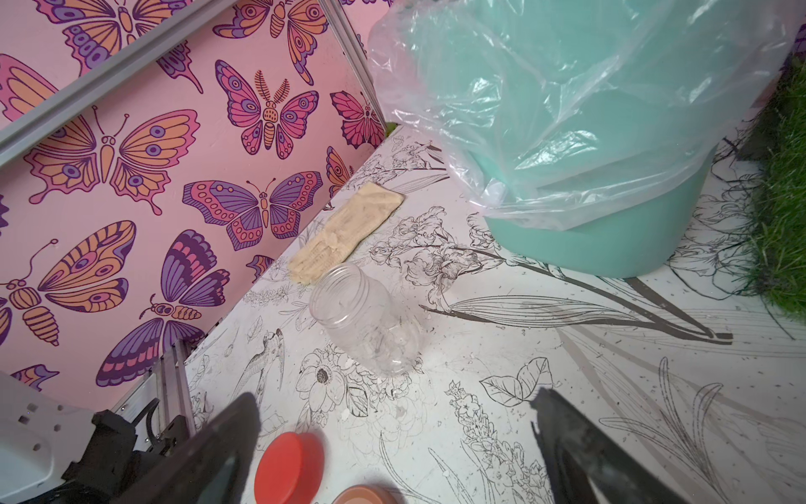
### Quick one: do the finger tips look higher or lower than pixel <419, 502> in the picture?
higher

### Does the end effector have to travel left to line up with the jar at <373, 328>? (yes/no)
yes

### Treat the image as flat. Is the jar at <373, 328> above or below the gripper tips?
above

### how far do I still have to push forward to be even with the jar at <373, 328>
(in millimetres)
roughly 148 mm

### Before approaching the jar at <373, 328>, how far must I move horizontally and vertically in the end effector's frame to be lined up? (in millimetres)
left 23 mm, down 98 mm

